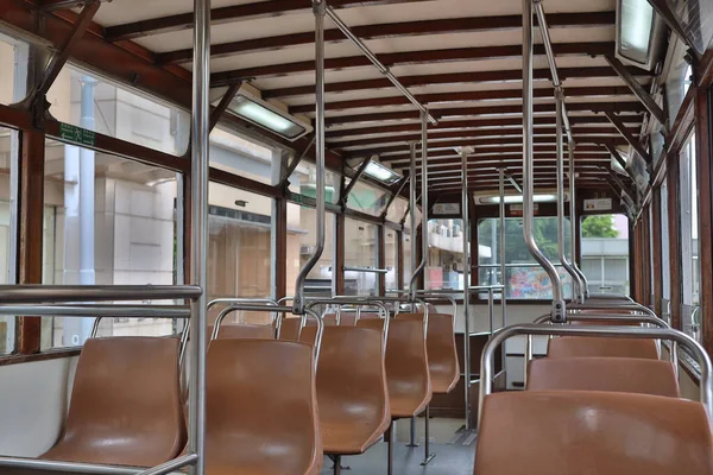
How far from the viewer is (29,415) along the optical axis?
331 cm

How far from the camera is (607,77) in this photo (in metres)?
4.97

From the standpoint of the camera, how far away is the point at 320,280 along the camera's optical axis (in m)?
7.28

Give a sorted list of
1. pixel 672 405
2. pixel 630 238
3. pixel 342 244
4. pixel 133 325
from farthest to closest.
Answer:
1. pixel 630 238
2. pixel 342 244
3. pixel 133 325
4. pixel 672 405

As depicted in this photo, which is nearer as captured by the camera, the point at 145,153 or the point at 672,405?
the point at 672,405

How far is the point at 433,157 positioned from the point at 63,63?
4.80 m

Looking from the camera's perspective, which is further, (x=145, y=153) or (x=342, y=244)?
(x=342, y=244)

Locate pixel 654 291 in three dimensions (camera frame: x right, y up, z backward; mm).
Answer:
(2946, -535, -7027)

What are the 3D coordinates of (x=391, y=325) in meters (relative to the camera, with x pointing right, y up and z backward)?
(0.20, -0.51, -4.10)

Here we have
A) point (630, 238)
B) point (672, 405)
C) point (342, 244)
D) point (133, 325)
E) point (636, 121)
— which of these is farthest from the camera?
point (630, 238)

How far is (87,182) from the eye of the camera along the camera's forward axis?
3941mm

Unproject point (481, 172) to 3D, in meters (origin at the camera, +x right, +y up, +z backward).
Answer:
(1.56, 0.81, -8.83)

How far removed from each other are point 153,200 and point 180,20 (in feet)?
4.07

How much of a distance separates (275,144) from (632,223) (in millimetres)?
5935

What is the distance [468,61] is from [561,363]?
2.97 meters

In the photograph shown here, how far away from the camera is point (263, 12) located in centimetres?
363

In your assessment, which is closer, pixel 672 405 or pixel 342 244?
pixel 672 405

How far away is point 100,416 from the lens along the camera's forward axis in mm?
2539

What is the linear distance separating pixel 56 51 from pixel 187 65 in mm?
1251

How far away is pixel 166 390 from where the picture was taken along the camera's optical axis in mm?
2428

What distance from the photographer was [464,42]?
429cm

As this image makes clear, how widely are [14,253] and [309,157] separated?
351cm

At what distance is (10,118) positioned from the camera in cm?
330
